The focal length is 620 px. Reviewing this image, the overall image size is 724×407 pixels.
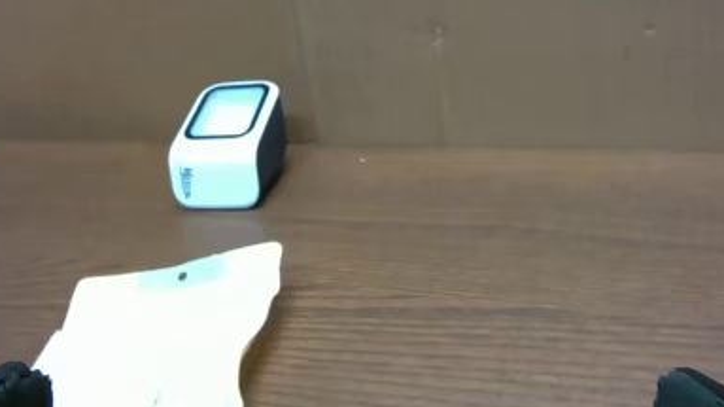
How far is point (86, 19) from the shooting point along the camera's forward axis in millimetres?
757

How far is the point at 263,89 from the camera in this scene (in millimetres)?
613

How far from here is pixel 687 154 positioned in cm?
56.0

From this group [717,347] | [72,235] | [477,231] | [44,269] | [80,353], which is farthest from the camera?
[72,235]

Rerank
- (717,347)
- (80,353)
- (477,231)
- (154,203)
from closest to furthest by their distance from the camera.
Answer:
(717,347) < (80,353) < (477,231) < (154,203)

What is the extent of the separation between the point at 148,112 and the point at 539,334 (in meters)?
0.599

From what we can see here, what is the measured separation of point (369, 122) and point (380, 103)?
1.09 inches

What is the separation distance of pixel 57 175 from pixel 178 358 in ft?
1.502

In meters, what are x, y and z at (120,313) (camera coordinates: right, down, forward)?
(-0.165, 0.074, 0.423)

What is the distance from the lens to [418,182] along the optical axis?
580 millimetres

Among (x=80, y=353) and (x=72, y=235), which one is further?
(x=72, y=235)

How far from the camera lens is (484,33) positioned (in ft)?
1.913

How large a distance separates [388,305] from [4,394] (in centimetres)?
34.7

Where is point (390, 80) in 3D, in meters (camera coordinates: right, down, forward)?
(0.030, -0.130, 0.640)

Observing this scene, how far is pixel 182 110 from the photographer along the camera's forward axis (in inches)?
30.15

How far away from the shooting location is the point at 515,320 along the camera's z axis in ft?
1.281

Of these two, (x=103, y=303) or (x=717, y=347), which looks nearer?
(x=717, y=347)

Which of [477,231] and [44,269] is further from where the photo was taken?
[44,269]

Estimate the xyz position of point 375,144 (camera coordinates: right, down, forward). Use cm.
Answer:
(1.5, -6.6, 68.3)

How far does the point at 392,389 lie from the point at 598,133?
363 mm

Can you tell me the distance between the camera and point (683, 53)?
20.95 inches

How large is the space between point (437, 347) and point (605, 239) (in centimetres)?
16.7

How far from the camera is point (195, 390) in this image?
338 millimetres
